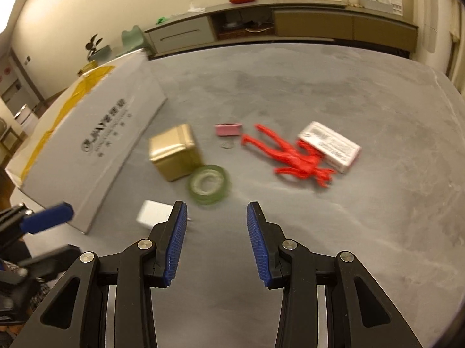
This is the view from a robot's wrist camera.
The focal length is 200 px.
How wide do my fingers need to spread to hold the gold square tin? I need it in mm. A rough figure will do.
55 millimeters.
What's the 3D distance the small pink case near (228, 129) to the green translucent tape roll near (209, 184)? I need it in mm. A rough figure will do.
81 millimeters.
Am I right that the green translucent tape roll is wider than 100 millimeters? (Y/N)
N.
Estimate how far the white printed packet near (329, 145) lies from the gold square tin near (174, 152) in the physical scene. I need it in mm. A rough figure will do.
172 millimeters.
